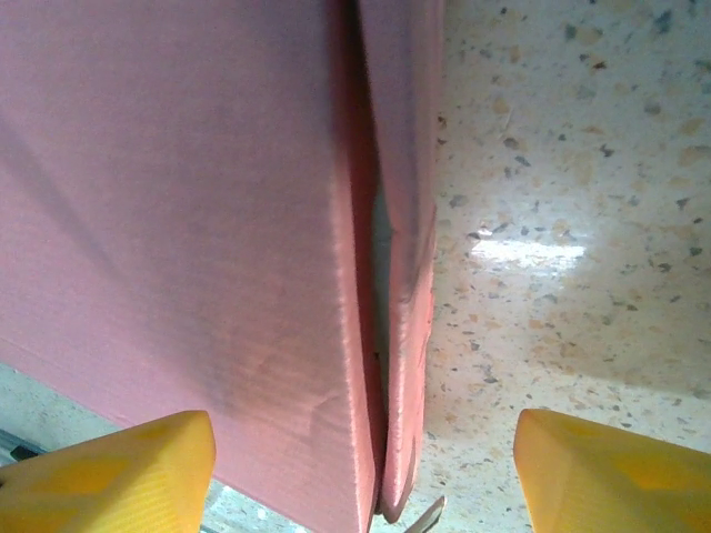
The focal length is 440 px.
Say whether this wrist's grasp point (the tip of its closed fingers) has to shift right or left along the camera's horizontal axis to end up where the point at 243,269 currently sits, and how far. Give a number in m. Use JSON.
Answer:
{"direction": "left", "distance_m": 0.027}

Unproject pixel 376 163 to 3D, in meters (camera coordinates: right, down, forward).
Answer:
(0.003, -0.019, 0.078)

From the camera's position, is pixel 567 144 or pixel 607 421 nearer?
pixel 567 144

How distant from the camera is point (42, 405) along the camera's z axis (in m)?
0.323

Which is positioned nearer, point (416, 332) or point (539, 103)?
point (539, 103)

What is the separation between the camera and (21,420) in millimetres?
390

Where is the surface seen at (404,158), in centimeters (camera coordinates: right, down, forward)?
(0.8, -1.9, 7.3)

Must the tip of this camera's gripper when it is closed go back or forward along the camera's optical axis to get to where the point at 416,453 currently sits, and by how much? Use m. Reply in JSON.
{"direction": "forward", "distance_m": 0.042}

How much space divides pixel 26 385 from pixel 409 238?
13.75 inches

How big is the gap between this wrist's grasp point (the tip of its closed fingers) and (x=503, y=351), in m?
0.038

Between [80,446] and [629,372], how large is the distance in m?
0.107

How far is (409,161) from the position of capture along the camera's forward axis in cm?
7.4

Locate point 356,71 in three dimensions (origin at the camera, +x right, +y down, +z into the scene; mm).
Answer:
(0, -31, 68)

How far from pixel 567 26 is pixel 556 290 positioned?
0.048 m

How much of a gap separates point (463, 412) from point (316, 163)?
83 mm

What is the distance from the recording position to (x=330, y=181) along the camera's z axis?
0.077 metres

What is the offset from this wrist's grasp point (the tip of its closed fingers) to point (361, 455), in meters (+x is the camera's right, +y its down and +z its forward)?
(0.000, 0.018, 0.030)

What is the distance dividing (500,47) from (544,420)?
0.066m

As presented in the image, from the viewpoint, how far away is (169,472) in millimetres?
75

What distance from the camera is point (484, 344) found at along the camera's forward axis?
10.4 cm

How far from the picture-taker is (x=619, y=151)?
0.068 metres

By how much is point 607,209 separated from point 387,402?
0.233ft

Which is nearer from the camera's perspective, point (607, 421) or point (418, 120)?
point (418, 120)

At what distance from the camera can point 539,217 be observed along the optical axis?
0.263 ft

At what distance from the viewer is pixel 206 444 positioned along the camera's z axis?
0.091 m
